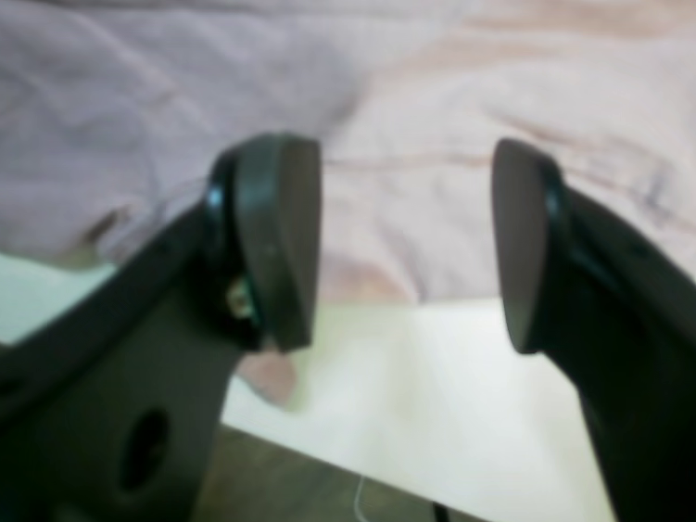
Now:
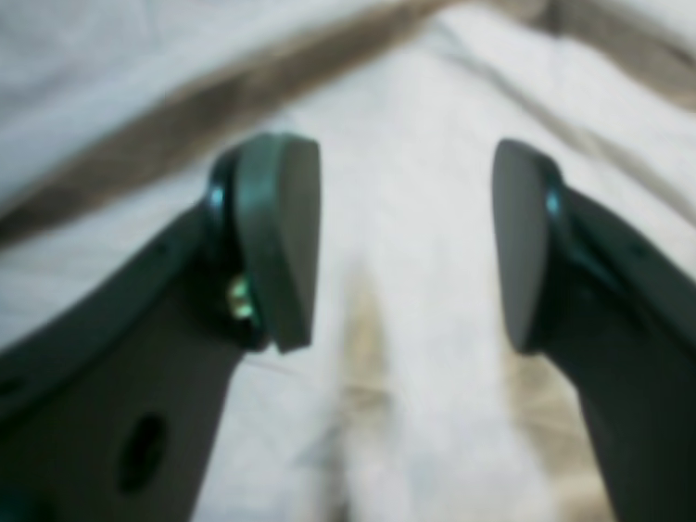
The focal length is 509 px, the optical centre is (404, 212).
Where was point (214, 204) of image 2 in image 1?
on the gripper
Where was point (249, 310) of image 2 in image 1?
on the gripper
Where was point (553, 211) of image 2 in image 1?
on the gripper
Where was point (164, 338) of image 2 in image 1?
on the gripper
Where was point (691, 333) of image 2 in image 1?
on the gripper
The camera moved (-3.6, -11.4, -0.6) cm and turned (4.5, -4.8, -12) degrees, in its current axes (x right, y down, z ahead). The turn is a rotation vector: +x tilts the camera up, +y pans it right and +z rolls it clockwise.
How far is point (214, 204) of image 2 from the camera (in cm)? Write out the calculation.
In image 1: it moves with the camera, so can't triangulate
Estimated depth ≈ 8.2 cm
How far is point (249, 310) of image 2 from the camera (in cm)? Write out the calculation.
In image 1: it moves with the camera, so can't triangulate
Estimated depth ≈ 8.8 cm
